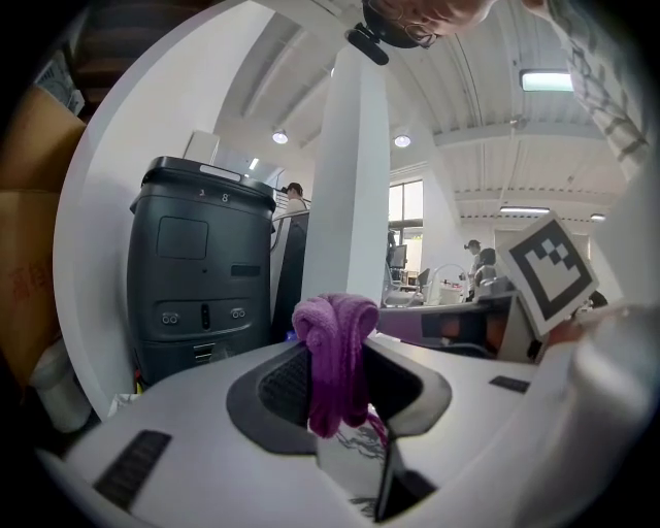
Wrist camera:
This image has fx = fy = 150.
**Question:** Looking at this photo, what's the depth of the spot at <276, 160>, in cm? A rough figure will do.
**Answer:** About 466 cm.

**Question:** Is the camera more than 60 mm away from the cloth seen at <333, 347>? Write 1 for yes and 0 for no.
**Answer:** 1

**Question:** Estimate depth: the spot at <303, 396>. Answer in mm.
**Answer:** About 84 mm.

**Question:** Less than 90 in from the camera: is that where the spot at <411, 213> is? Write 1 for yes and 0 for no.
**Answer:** 0

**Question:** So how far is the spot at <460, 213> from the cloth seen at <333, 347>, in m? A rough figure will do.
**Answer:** About 5.33 m.

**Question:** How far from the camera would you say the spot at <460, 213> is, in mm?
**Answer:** About 3644 mm.

